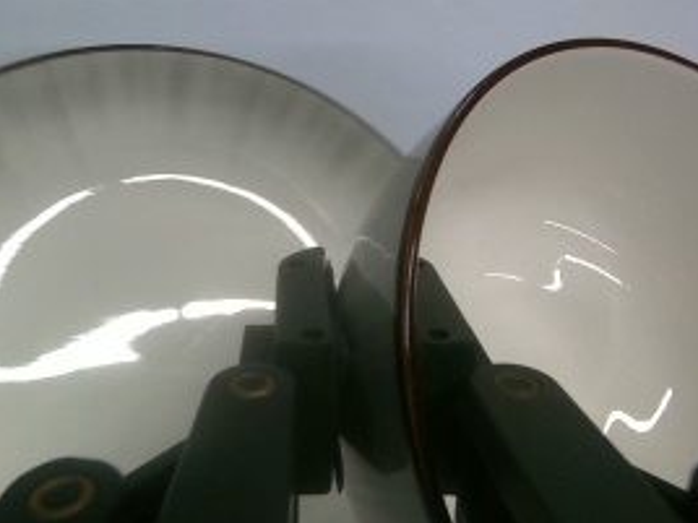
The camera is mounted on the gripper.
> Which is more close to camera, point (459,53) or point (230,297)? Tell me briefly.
From the camera's viewpoint, the closer of point (459,53) and point (230,297) is point (230,297).
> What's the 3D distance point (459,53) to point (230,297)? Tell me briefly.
The straight-line distance between point (459,53) and point (230,297) is 15.8 cm.
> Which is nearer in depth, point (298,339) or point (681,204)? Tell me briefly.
Between point (298,339) and point (681,204), the one that comes first in depth is point (298,339).
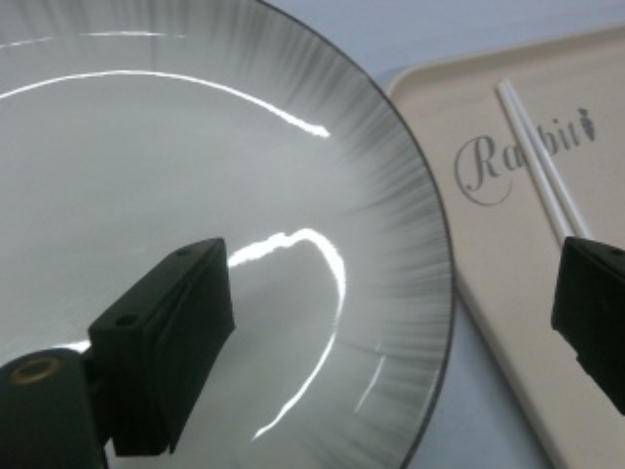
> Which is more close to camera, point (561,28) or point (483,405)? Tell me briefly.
From the camera's viewpoint, the closer of point (561,28) and point (483,405) is point (483,405).
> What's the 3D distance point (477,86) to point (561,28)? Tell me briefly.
The straight-line distance between point (477,86) and point (561,28) is 9.5 cm.
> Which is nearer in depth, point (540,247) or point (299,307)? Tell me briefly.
Between point (540,247) and point (299,307), the one that comes first in depth is point (299,307).
